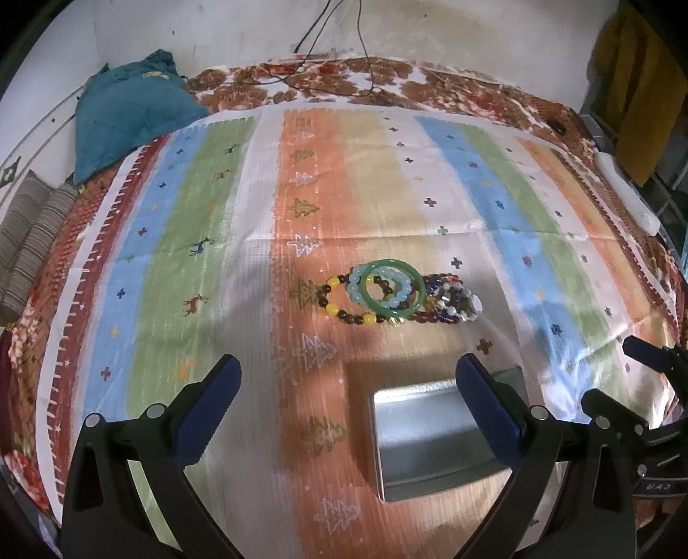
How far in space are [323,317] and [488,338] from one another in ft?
0.637

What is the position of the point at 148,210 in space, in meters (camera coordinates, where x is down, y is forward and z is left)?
(-0.127, 0.348, 0.345)

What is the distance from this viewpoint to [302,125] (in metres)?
0.479

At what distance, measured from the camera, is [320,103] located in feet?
1.795

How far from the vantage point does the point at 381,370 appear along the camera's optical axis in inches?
10.02

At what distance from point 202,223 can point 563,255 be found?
23.68 inches

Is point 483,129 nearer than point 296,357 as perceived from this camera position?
No

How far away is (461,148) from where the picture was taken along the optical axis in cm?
49.3

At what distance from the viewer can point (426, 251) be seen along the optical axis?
1.101 ft

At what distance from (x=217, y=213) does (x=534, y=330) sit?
1.537 feet

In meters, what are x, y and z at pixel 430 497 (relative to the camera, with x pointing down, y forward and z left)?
(0.206, 0.184, -0.079)

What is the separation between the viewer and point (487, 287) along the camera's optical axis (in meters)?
0.313

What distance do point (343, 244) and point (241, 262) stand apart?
5.09 inches

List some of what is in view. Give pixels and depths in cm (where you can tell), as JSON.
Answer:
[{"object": "teal pillow", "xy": [125, 112]}, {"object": "pale blue bead bracelet", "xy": [389, 289]}, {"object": "striped cloth", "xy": [207, 267], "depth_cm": 29.7}]

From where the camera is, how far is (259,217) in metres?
0.342

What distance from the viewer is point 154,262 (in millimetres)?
296

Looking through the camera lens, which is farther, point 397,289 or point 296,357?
point 397,289

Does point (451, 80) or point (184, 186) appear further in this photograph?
point (451, 80)
